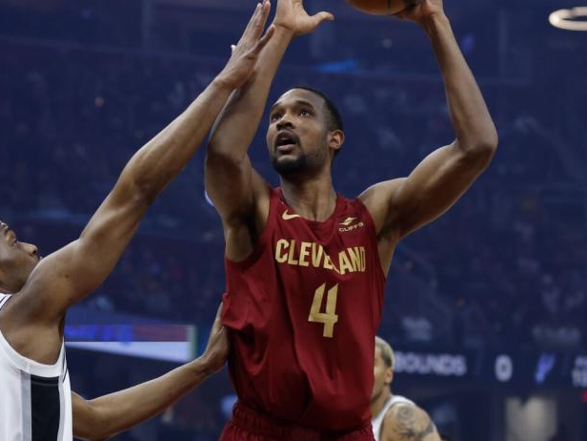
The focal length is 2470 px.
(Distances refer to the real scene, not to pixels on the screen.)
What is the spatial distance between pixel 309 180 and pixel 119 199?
4.29ft

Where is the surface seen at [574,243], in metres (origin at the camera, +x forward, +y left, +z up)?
(56.94, -6.45, -0.54)

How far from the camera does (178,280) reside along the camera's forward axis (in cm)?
4857

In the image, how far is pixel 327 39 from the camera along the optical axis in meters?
61.6

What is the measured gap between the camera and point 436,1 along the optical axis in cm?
906

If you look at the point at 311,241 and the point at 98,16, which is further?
the point at 98,16

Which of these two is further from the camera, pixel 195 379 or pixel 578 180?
pixel 578 180

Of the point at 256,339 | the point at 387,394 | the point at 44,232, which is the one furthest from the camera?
the point at 44,232

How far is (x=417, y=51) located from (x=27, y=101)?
1424 centimetres

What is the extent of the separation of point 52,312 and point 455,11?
2210 inches

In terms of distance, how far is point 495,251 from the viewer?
55.0m

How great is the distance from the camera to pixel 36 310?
7604mm

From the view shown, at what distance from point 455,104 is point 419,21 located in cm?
40

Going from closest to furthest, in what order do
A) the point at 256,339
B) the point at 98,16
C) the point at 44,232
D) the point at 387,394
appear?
the point at 256,339, the point at 387,394, the point at 44,232, the point at 98,16

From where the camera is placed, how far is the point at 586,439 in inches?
2029

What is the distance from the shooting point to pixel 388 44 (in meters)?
63.9

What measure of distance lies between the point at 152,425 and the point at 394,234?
3763cm

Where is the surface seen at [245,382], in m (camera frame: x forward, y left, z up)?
(8.41, 0.16, -0.55)

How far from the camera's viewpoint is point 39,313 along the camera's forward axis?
25.0ft

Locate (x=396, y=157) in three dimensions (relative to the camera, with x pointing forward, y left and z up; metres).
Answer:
(56.94, -2.38, 1.44)

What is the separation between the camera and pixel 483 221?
5607cm

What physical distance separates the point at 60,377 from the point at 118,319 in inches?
1400

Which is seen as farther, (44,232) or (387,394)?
(44,232)
